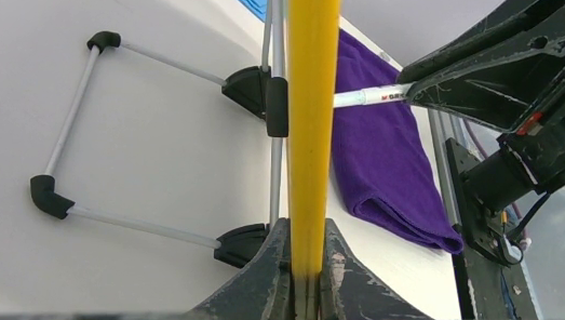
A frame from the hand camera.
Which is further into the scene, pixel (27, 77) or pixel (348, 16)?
Pixel (348, 16)
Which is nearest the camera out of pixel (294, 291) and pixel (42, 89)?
Pixel (294, 291)
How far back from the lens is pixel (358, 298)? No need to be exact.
3 inches
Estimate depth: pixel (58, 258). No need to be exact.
9 inches
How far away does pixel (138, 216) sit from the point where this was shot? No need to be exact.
11 inches
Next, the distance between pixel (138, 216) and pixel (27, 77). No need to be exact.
4 inches
